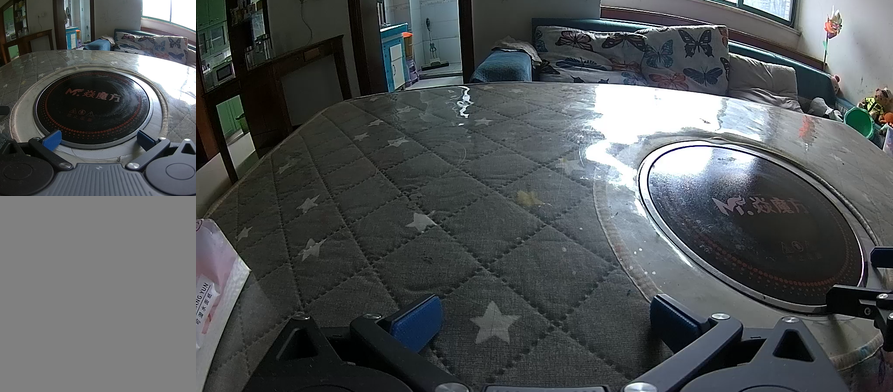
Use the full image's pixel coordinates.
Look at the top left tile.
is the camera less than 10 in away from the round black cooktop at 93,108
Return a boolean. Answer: true
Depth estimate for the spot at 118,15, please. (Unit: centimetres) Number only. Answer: 160.6
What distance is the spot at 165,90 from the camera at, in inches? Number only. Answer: 10.2
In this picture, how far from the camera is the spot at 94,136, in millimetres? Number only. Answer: 164
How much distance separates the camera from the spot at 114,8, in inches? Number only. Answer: 61.0
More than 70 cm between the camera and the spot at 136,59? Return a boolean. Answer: false
